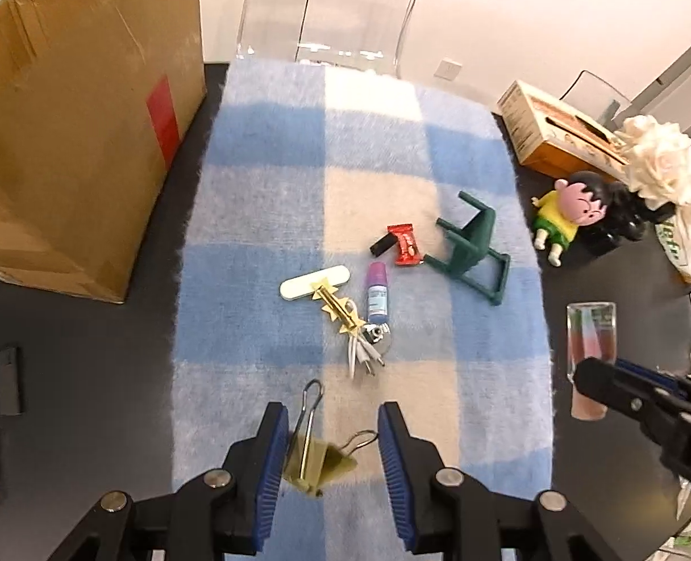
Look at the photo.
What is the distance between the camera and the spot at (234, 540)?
5.7 centimeters

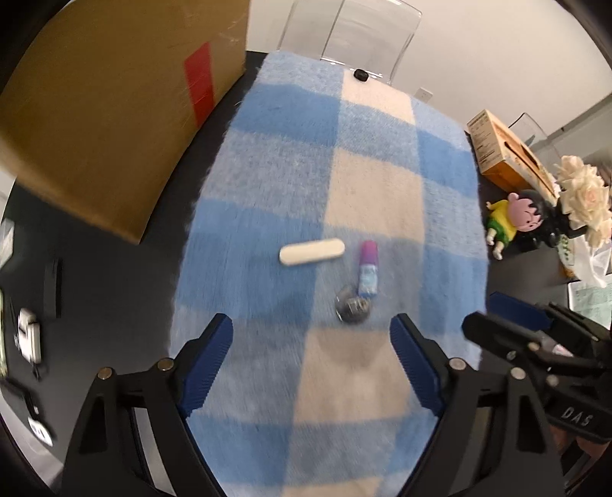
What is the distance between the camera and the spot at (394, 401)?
21.0 centimeters

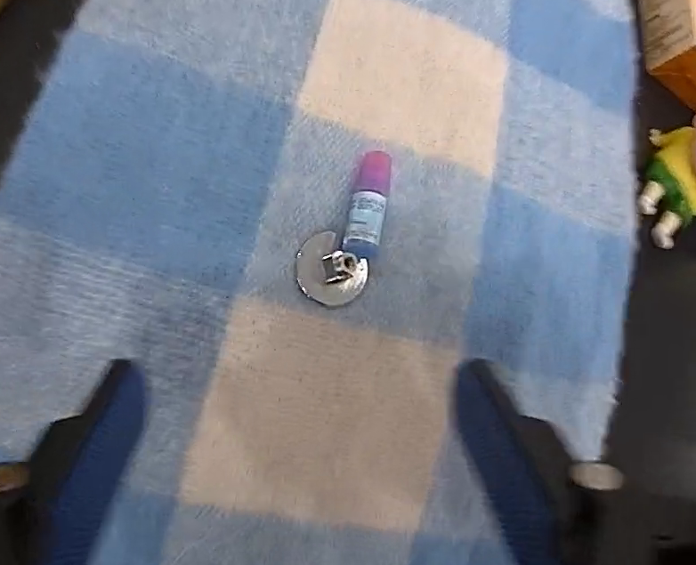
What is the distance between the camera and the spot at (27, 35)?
22.5 centimeters

